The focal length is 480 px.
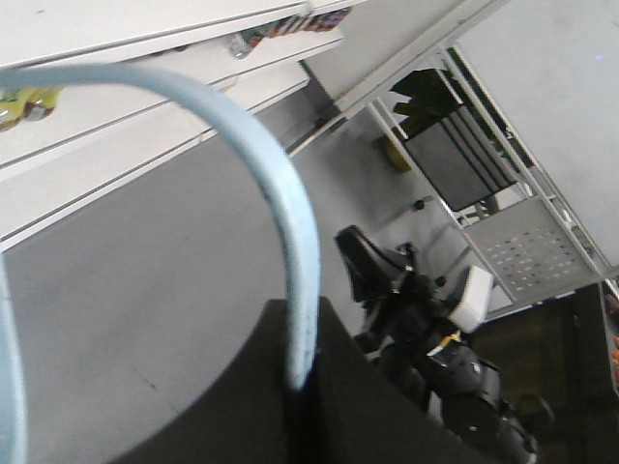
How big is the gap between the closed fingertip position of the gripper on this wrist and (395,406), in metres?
0.06

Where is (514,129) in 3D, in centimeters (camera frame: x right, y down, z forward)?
(83.9, -32.7, 187.6)

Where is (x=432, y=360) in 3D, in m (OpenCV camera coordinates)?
(0.139, 0.151, 0.496)

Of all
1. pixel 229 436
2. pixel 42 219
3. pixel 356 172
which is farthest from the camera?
pixel 356 172

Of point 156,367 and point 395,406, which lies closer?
point 395,406

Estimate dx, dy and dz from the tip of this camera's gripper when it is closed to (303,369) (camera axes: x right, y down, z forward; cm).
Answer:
(0.1, -0.2, -3.4)

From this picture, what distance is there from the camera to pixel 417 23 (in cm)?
207.6

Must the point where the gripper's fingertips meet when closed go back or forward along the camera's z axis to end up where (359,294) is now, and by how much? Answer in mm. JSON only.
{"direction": "forward", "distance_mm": 388}

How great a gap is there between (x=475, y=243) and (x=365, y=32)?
1085 millimetres

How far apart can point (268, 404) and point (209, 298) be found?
5.144 feet

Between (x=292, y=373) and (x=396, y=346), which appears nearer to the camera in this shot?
(x=292, y=373)

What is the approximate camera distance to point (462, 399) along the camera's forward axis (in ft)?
1.66

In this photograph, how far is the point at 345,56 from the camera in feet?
7.57

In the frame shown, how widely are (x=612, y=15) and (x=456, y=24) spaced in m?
0.58

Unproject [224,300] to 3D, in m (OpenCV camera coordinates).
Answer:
(-0.249, 0.298, 1.638)

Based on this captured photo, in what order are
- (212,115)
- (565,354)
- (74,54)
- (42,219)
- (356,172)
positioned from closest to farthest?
(212,115) → (74,54) → (42,219) → (565,354) → (356,172)

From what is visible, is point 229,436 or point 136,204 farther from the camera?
point 136,204

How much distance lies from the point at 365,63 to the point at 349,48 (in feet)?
0.33

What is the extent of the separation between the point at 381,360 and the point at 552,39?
1.67 meters

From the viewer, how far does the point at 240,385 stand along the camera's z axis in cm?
7.8

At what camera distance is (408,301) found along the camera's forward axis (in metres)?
0.49

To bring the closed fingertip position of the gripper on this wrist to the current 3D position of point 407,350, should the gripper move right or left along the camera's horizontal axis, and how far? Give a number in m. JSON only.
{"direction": "right", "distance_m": 0.111}

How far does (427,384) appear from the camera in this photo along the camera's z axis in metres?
0.50

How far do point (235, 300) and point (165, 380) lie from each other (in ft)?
1.28

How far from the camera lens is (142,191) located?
1.53 meters

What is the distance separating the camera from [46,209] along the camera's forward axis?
1144 millimetres

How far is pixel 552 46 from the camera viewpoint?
1730 mm
